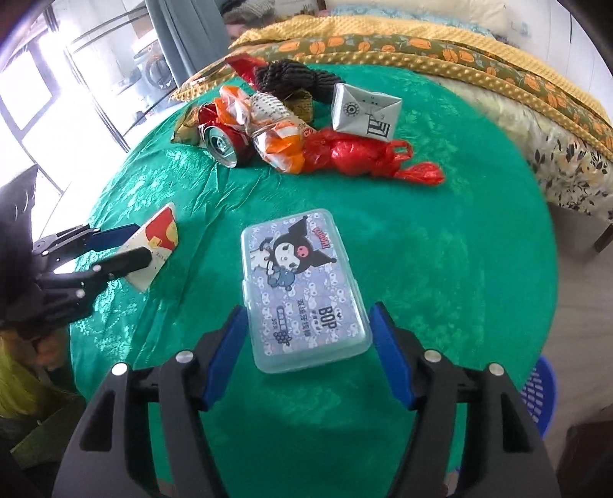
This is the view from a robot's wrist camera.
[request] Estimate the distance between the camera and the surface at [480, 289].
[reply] roughly 13.0 centimetres
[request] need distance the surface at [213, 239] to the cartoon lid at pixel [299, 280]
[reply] roughly 10.3 centimetres
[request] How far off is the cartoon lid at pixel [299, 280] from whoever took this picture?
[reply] roughly 12.2 centimetres
